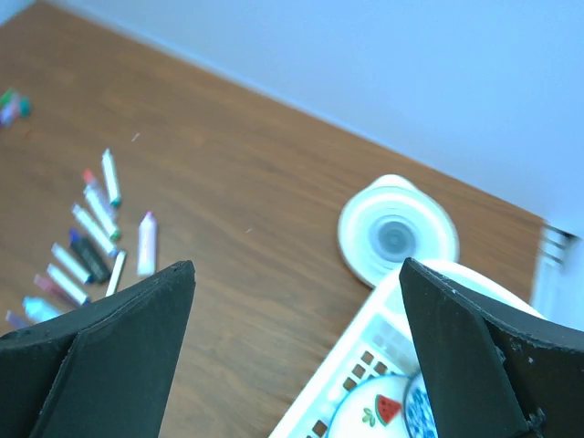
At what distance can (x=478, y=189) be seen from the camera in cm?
65.0

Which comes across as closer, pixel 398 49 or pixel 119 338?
pixel 119 338

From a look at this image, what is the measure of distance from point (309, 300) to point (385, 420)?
18.1 centimetres

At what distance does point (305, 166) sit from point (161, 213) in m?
0.252

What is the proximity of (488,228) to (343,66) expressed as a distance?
1.207ft

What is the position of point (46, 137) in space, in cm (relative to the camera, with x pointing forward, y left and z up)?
(60.0, 42.9, 14.8)

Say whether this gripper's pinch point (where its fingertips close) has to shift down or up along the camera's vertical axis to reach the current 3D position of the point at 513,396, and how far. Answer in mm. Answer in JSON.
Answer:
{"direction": "down", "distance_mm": 16}

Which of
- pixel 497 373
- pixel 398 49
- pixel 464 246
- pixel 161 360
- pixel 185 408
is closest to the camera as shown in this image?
pixel 497 373

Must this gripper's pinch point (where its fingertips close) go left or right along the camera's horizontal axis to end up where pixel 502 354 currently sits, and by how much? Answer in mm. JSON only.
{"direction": "right", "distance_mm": 44}

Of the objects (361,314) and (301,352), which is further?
(301,352)

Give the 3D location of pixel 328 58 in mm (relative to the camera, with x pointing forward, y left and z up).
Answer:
(572, -47, 265)

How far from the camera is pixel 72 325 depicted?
8.0 centimetres

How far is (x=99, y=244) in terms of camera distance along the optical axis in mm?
526

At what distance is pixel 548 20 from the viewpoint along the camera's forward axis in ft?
1.305

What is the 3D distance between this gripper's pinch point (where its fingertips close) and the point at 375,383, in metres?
0.367

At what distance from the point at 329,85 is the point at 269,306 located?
1.253 ft

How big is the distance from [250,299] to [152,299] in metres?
0.420

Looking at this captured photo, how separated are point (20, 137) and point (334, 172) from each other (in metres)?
0.534

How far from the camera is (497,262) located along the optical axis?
0.588m

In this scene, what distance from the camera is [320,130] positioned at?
2.197 ft

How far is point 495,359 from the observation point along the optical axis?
0.077 metres

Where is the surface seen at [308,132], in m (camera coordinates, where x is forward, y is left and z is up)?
(0.664, -0.018, 0.170)

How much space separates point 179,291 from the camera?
0.131m

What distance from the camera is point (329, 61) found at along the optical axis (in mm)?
576

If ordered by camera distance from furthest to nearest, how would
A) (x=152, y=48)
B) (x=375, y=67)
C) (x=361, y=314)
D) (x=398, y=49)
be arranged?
(x=152, y=48)
(x=375, y=67)
(x=398, y=49)
(x=361, y=314)

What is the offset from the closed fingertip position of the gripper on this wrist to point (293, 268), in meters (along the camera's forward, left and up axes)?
(0.396, 0.008, -0.049)

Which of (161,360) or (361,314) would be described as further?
(361,314)
